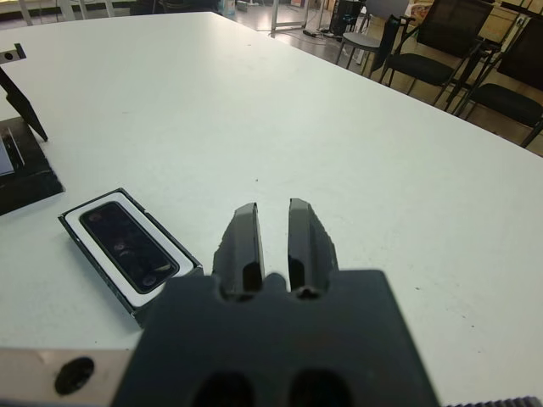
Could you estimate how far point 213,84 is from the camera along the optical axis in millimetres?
423

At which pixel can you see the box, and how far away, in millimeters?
(86, 249), 166 millimeters

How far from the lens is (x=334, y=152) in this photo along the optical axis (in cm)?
32.9

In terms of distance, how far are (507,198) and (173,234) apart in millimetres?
392

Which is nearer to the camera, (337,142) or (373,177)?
(373,177)

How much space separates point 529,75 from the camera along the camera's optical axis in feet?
5.20

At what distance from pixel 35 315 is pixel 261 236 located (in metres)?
0.16

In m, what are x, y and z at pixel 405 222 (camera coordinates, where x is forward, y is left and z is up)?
(0.258, -0.128, -0.005)

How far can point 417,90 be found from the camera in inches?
82.30

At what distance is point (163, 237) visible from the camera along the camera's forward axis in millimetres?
179

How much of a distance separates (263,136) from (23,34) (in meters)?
0.58

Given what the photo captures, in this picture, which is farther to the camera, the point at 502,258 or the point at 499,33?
the point at 499,33

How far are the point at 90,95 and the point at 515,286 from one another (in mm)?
536

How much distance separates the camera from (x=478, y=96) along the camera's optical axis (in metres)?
1.62

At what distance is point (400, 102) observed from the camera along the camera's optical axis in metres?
0.48

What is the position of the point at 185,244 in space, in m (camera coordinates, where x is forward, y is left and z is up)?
(0.201, 0.076, -0.022)

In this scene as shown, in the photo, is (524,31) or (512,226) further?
(524,31)

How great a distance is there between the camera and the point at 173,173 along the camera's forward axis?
10.10 inches
